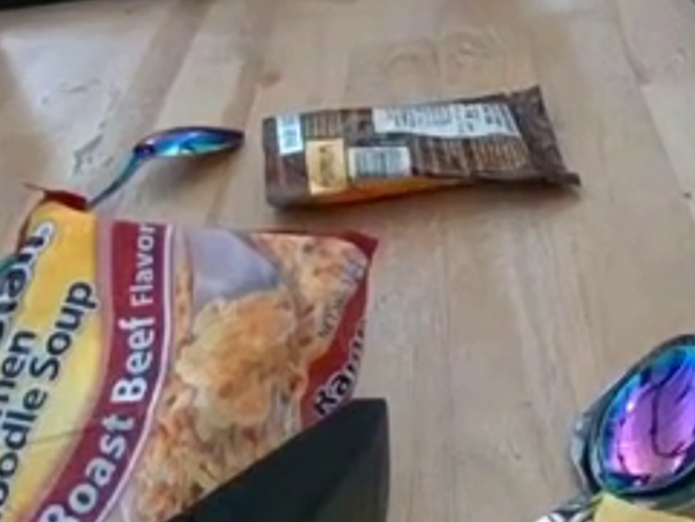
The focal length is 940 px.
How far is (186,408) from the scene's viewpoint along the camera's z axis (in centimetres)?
23.6

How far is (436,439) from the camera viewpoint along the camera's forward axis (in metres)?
0.277

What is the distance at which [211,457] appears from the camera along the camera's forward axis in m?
0.232

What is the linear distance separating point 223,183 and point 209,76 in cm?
11.2

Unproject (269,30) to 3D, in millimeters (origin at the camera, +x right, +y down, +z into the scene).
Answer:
(-43, -132, 547)

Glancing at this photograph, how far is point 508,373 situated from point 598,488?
2.27 inches

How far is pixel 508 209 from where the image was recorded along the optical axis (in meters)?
0.362

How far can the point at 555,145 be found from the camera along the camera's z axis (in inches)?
14.99

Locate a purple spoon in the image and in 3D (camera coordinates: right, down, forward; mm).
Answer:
[670, 419], at (84, 41, 234)

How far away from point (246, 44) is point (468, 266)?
0.254m

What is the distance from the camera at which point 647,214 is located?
0.341 metres

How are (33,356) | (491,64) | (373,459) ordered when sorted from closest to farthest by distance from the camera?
(373,459) < (33,356) < (491,64)

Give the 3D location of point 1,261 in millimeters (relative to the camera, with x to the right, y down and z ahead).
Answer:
(-134, 0, 390)

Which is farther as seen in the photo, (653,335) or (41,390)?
(653,335)

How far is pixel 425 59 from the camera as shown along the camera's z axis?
481mm

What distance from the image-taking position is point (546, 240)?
0.341 meters

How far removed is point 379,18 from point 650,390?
34.4 centimetres

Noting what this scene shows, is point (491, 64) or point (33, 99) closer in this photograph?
point (491, 64)
